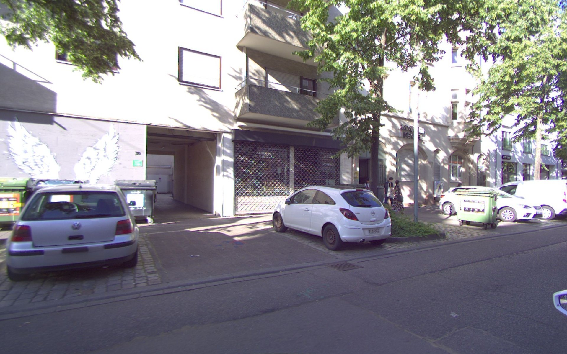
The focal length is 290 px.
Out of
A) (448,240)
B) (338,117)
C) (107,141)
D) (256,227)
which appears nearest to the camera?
(448,240)

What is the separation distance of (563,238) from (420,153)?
11455mm

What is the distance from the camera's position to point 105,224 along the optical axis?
4.46 m

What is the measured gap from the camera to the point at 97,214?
4.40 metres

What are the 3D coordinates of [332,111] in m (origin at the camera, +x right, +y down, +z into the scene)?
(1.35, -1.87, 8.36)

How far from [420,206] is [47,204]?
1716cm

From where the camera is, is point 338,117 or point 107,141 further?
point 338,117

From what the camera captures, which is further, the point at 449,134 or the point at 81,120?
the point at 449,134

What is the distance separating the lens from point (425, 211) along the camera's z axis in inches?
588

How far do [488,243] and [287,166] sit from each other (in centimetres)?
828

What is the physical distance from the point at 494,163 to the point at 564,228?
52.6 ft

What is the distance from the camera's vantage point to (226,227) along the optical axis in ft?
30.0

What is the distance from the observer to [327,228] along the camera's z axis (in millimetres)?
6862

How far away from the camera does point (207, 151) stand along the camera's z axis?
45.5 feet

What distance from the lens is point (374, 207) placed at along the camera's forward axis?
6.91m

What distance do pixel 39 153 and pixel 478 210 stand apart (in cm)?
1486

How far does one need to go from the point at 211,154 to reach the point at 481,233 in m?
10.8

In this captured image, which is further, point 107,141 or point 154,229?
point 107,141

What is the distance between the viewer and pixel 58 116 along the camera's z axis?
9391mm

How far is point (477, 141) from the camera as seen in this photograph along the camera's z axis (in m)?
22.4

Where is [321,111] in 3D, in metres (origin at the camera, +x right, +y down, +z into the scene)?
(0.98, -1.80, 8.01)

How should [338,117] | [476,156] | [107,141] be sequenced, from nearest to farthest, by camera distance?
[107,141], [338,117], [476,156]

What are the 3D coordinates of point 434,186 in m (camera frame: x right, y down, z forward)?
(10.05, 0.51, 19.60)
